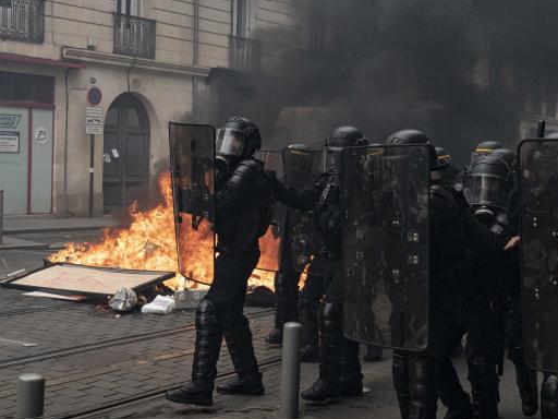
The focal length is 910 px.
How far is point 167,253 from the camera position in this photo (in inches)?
416

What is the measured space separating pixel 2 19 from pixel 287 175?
12389mm

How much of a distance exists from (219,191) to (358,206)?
1.40m

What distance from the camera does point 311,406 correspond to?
5.68 meters

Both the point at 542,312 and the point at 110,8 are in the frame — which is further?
the point at 110,8

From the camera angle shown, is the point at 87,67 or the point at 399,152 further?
the point at 87,67

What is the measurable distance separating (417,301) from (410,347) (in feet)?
0.71

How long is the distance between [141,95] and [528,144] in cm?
1829

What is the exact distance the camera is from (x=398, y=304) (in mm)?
4266

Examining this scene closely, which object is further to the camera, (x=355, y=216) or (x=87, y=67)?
(x=87, y=67)

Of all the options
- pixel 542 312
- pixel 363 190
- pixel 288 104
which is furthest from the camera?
pixel 288 104

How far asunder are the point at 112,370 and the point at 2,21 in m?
13.4

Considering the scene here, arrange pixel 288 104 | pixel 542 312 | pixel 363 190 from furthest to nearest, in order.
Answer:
1. pixel 288 104
2. pixel 363 190
3. pixel 542 312

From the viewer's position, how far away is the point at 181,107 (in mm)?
22180

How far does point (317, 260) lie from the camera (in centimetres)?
655

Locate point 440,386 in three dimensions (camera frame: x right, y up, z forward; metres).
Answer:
(0.91, -0.99, 5.11)

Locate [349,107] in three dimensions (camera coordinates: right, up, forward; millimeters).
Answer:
(1313, 1902, 16957)

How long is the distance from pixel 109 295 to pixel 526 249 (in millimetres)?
5957

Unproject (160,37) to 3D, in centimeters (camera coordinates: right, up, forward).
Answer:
(-279, 405, 2157)

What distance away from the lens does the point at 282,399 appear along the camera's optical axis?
532 centimetres

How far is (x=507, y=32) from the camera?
19224 mm

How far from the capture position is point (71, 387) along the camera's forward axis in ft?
19.7

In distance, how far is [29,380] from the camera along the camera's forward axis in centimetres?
380
